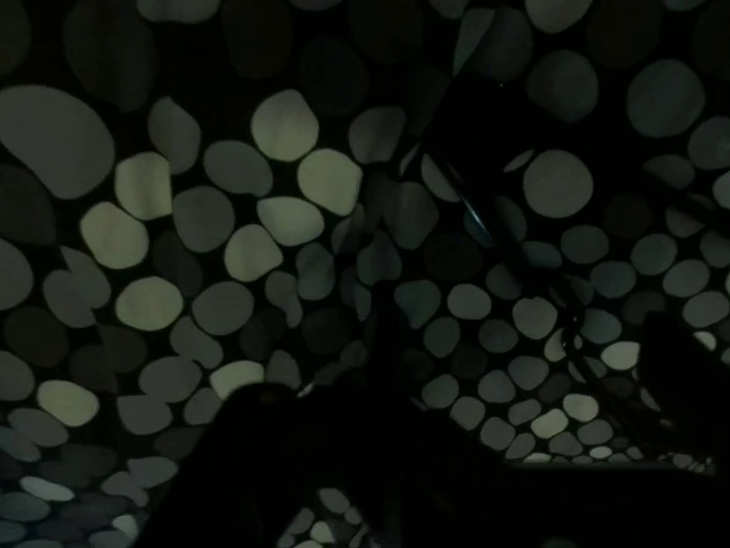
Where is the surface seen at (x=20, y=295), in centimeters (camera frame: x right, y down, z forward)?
(-16.0, 1.0, 27.8)

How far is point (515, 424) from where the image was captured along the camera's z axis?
1.032 feet

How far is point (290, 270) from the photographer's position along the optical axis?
269 millimetres

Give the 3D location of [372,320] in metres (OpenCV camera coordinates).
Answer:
(0.004, 0.023, 0.279)

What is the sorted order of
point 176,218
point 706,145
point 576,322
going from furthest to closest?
point 576,322
point 176,218
point 706,145

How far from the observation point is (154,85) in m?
0.22

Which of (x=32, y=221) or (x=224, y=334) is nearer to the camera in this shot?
(x=32, y=221)

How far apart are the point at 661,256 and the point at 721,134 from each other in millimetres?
57

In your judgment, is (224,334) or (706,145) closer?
(706,145)

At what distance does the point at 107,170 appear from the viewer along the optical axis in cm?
23.7

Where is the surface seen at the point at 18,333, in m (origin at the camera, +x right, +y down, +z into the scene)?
(-0.167, 0.029, 0.287)

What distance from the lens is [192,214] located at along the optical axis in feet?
0.81

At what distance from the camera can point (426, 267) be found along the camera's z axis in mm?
266

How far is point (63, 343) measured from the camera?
28.8cm

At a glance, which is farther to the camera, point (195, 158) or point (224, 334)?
point (224, 334)

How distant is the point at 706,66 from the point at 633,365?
0.15 meters

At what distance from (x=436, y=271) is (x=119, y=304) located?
0.486 feet

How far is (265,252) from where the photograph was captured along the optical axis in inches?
10.35

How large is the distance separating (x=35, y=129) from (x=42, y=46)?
0.109 feet

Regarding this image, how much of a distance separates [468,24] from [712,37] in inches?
3.61

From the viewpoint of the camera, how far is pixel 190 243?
0.838 feet

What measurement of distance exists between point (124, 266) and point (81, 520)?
8.54 inches

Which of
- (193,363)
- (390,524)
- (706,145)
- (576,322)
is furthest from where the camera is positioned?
(193,363)
